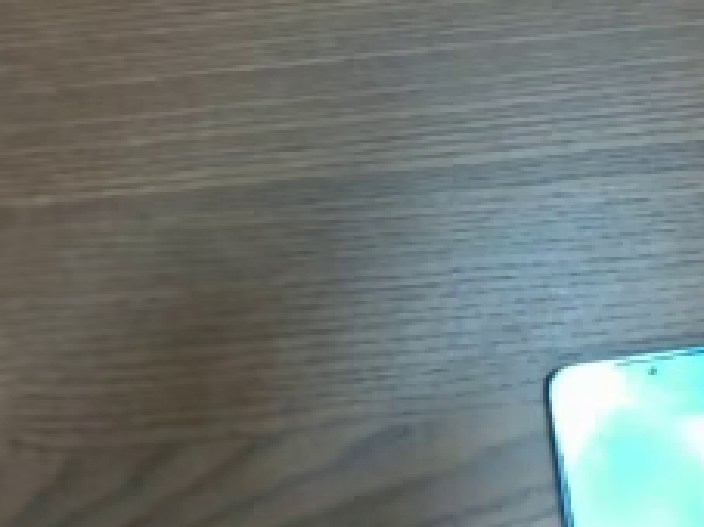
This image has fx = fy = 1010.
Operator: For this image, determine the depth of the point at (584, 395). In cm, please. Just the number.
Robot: 35.0
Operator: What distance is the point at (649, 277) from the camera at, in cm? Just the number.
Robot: 36.2
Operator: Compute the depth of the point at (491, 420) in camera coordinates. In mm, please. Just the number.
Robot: 359
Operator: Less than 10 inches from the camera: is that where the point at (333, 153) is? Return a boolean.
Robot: False
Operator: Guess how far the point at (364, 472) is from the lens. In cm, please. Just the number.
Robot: 35.9
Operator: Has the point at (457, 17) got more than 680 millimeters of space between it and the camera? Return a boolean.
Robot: False
